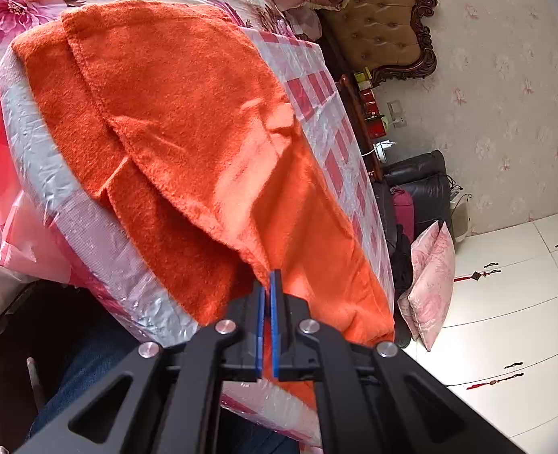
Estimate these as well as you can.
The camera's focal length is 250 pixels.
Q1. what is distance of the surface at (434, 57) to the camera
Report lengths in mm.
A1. About 975 mm.

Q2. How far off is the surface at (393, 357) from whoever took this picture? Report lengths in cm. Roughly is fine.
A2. About 6 cm.

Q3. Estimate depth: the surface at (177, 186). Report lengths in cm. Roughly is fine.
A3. It's about 11 cm away.

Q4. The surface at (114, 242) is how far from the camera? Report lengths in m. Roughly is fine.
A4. It's 0.08 m away.

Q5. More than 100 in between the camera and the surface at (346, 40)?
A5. No

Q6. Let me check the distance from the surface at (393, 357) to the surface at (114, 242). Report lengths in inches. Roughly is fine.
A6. Straight line: 4 in.

